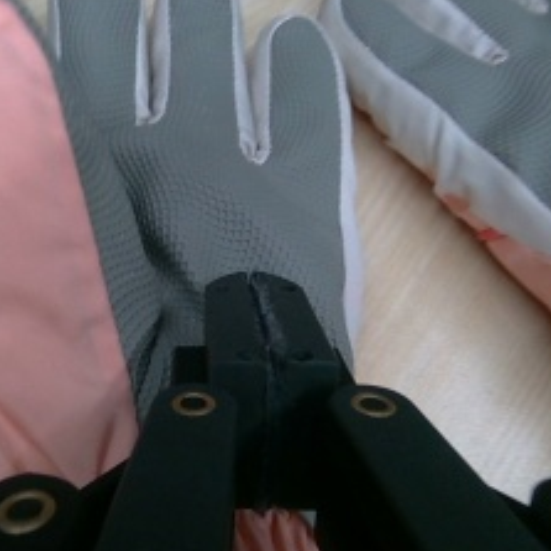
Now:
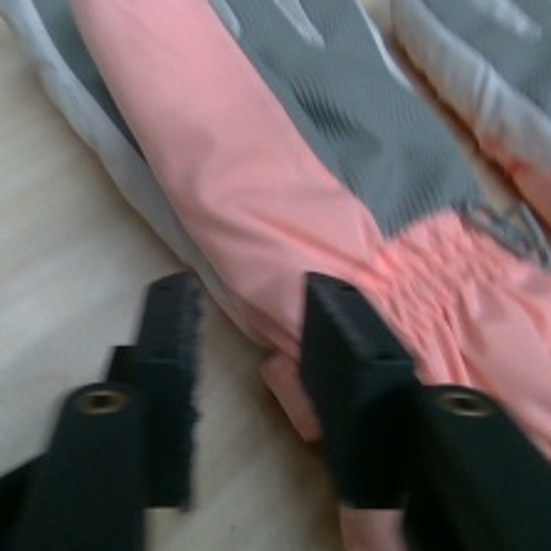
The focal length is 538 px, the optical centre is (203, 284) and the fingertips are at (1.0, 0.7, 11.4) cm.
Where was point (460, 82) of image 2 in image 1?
[411, 133]
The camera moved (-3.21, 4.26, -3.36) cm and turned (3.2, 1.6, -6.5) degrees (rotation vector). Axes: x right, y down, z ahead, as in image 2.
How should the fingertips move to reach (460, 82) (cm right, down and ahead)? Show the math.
Match in image 1: (411, 133)
Lens distortion: small
Corrected for the turn = (411, 133) rotated by (-3.2, -1.6, 6.5) degrees = (405, 189)
Shift in y = 189 - 82 = 107 px
Pixels from centre = 189 - 284 = -95 px
Depth = (focal length * move down - pixels from centre * move ahead) / shift = (538 * 4.26 - (-95) * (-3.36)) / 107 = (2291.88 - 319.2) / 107 = 1972.68 / 107 = 18.4 cm
Right of the camera = (x - centre x) * depth / focal length = (460 - 203) * 18.4 / 538 = 8.8 cm
Down from the camera = (y - centre y) * depth / focal length = (82 - 284) * 18.4 / 538 = -6.9 cm
From the fingertips = (right, down, depth) - fingertips = (8.8, -6.9, 18.4) - (1.0, 0.7, 11.4) = (7.8, -7.6, 7.0) cm
If I closed now, would that point be between the fingertips? no
